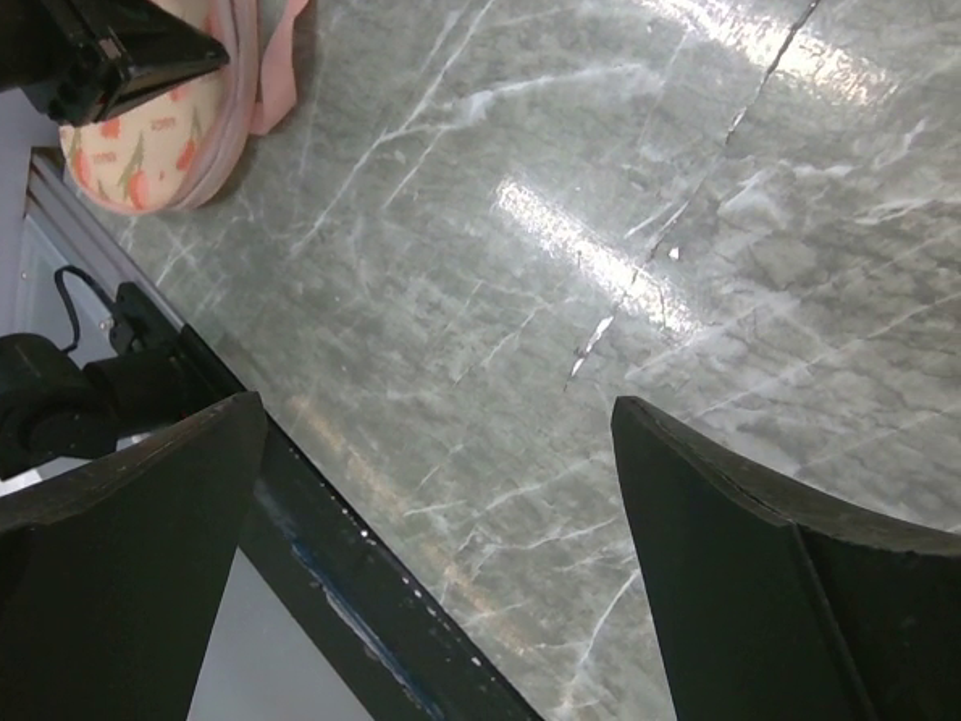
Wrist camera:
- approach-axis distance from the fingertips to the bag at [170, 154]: 27.4 centimetres.
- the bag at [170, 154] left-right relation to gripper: Left.
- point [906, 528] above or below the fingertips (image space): Below.
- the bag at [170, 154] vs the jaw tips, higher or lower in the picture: Higher.
